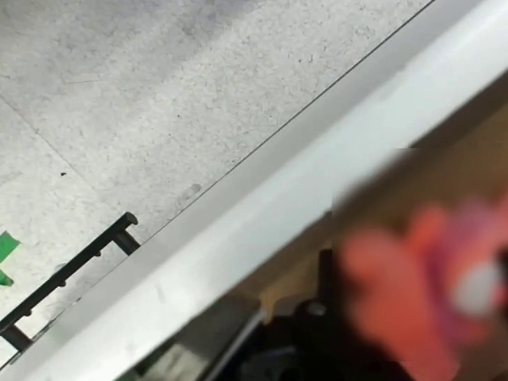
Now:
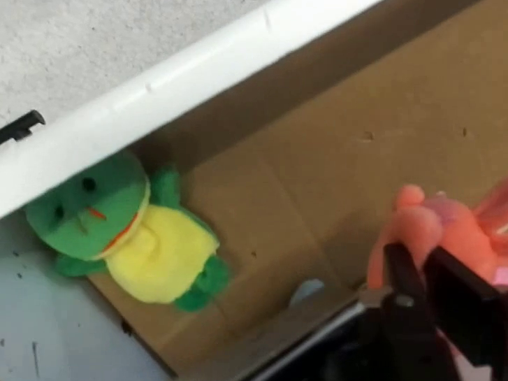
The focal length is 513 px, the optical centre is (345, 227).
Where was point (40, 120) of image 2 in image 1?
[133, 221]
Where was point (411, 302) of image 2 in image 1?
on the gripper
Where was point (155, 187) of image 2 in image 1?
hidden
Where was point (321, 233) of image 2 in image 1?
out of view
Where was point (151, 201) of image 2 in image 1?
out of view
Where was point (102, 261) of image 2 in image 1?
out of view
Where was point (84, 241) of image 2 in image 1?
out of view
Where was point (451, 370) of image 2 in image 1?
on the gripper
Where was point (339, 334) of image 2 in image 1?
on the gripper
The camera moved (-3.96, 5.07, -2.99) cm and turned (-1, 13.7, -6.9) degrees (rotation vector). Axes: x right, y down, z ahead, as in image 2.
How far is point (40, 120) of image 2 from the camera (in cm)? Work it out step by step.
Same point in image 1: (133, 221)
Lens distortion: small
Without the rotation = (133, 221) rotated by (1, -13.7, 6.9) degrees = (-26, 173)
Shift in x = -26 - 40 = -66 px
Pixels from centre = -26 - 345 = -371 px
Depth = (focal length × move right - pixels from centre × move ahead) / shift = (513 × (-3.96) - (-371) × (-2.99)) / (-66) = (-2031.48 - 1109.29) / (-66) = -3140.77 / (-66) = 47.6 cm
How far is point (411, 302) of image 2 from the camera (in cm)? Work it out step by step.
Same point in image 1: it moves with the camera, so can't triangulate
Depth by eye ≈ 12.6 cm
